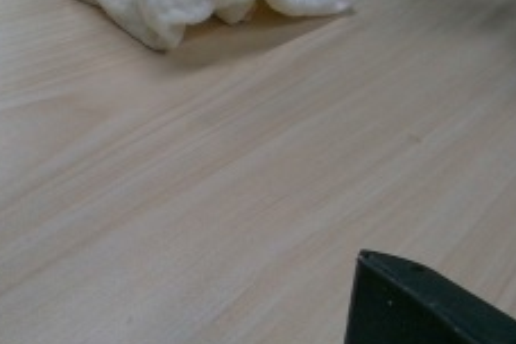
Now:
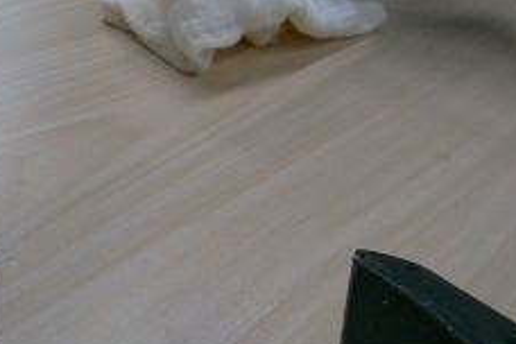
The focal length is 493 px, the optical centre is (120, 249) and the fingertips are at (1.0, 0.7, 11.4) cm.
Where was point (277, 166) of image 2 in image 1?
[246, 148]
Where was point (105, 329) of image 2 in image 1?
[64, 319]
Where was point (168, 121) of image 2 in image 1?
[135, 100]
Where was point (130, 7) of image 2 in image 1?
out of view
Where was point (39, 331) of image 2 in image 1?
out of view
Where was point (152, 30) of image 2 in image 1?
[120, 4]
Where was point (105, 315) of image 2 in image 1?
[64, 304]
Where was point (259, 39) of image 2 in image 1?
[231, 16]
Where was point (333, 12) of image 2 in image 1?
out of view
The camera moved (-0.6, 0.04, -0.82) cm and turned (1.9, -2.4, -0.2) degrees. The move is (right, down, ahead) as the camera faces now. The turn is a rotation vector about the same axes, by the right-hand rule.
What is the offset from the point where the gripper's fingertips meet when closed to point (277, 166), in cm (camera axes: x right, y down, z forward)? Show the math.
In image 1: (246, 148)
Lens distortion: small
Without the rotation = (246, 148) rotated by (-1.9, 2.4, 0.2) degrees = (268, 164)
Parallax in x = 268 - 277 = -9 px, too small to triangulate
Depth by eye ~ 21.6 cm
Right of the camera = (x - centre x) * depth / focal length = (277 - 120) * 21.6 / 493 = 6.9 cm
Down from the camera = (y - centre y) * depth / focal length = (166 - 249) * 21.6 / 493 = -3.6 cm
Offset = (right, down, depth) - fingertips = (6.9, -3.6, 21.6) - (1.0, 0.7, 11.4) = (5.9, -4.3, 10.2) cm
Would the fingertips close on that exact spot? no
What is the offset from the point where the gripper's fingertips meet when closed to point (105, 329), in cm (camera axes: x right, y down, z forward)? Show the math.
In image 1: (64, 319)
Lens distortion: small
Without the rotation = (64, 319) rotated by (-1.9, 2.4, 0.2) degrees = (84, 335)
Parallax in x = 84 - 105 = -21 px
Pixels from centre = 84 - 120 = -36 px
Depth = (focal length * move right - pixels from centre * move ahead) / parallax = (493 * (-0.6) - (-36) * (-0.82)) / (-21) = (-295.8 - 29.52) / (-21) = -325.32 / (-21) = 15.5 cm
Right of the camera = (x - centre x) * depth / focal length = (105 - 120) * 15.5 / 493 = -0.5 cm
Down from the camera = (y - centre y) * depth / focal length = (329 - 249) * 15.5 / 493 = 2.5 cm
Offset = (right, down, depth) - fingertips = (-0.5, 2.5, 15.5) - (1.0, 0.7, 11.4) = (-1.5, 1.8, 4.1) cm
Would the fingertips close on that exact spot? no
